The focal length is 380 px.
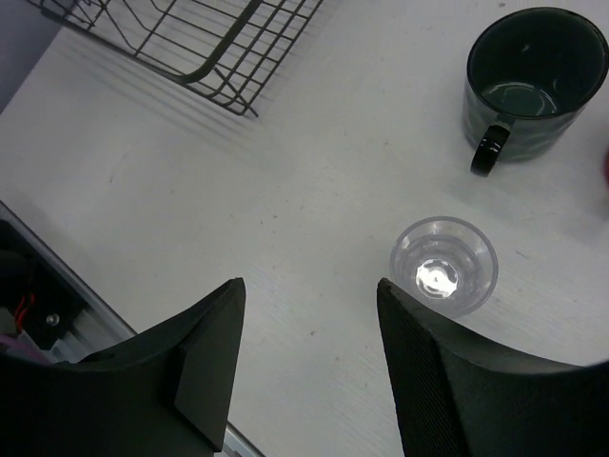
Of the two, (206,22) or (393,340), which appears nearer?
(393,340)

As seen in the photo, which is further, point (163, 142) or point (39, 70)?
point (39, 70)

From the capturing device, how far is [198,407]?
0.090 metres

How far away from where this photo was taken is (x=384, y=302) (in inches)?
5.10

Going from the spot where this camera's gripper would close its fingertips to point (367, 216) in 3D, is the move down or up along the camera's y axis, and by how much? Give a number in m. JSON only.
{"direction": "up", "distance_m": 0.035}

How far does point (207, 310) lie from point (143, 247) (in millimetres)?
359

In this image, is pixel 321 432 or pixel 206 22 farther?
pixel 206 22

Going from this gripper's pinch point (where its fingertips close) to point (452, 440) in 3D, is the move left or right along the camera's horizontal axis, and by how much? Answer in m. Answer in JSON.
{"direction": "right", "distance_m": 0.028}

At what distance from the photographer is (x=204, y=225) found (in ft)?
1.342

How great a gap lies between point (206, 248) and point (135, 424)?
35.1cm

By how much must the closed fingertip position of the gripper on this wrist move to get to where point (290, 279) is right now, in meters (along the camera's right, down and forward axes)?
(-0.020, 0.026, 0.217)

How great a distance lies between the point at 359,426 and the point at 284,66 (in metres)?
0.380

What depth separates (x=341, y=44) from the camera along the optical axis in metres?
0.413

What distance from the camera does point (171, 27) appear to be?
494 millimetres

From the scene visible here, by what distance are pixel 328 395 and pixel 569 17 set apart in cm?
34.8

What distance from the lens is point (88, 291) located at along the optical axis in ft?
1.413

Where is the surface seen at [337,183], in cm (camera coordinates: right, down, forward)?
(2.5, -5.1, 37.6)

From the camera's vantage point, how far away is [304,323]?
353mm

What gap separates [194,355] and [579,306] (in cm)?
31.7

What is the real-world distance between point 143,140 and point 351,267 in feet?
1.011

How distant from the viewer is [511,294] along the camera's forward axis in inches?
12.15

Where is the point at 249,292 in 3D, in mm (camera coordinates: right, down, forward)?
(-62, 58, 376)

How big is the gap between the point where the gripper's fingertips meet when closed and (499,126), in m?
0.204

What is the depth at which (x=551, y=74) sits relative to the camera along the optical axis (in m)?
0.303

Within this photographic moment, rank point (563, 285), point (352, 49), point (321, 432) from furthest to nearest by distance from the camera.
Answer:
1. point (352, 49)
2. point (321, 432)
3. point (563, 285)

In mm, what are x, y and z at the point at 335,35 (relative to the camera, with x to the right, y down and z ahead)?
(26, -223, 418)

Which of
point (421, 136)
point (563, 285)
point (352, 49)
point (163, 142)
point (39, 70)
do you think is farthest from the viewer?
point (39, 70)
